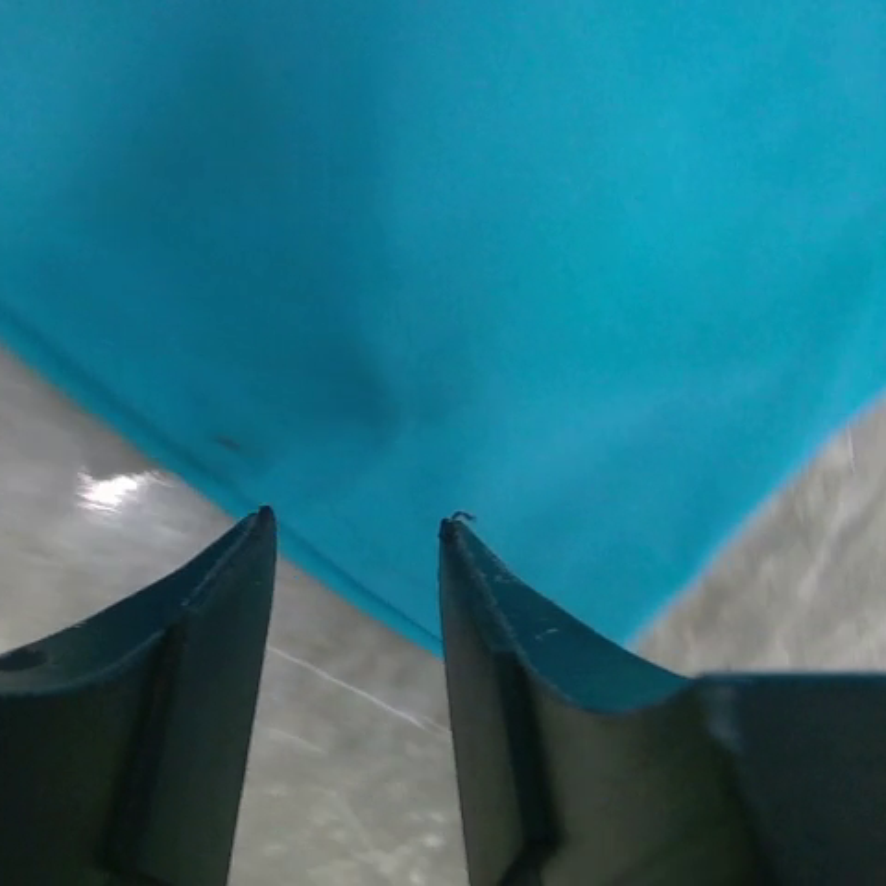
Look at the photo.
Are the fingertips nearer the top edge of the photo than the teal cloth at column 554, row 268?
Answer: no
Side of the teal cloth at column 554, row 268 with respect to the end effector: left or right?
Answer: right
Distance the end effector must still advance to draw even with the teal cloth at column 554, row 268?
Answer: approx. 2.4 in
